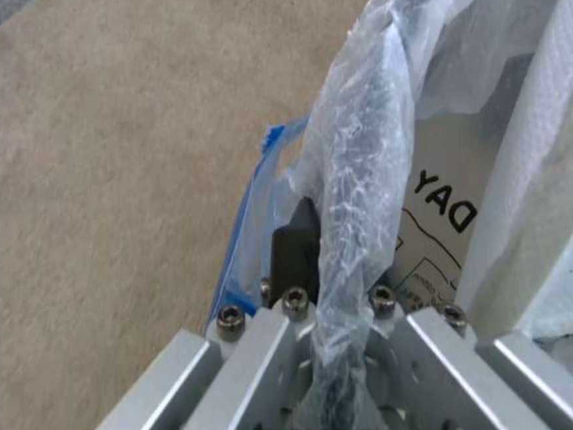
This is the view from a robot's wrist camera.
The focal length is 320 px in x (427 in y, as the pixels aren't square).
From the viewpoint of this photo, point (42,255) is 0.414 meters away.
Point (214,84) has a depth from the camera of 0.560 meters.
Along the camera's viewing axis, point (8,322) is 0.380 meters out.
Measured from the camera, point (213,228) is 0.440 meters away.
The vector from point (202,90) to point (416,346) has a length of 0.532 meters.
The z-distance from the camera to point (416,346) is 0.084 meters.
Point (202,90) appears at a camera distance of 0.552 meters.
From point (42,255) to point (214,84) it is 0.318 meters.
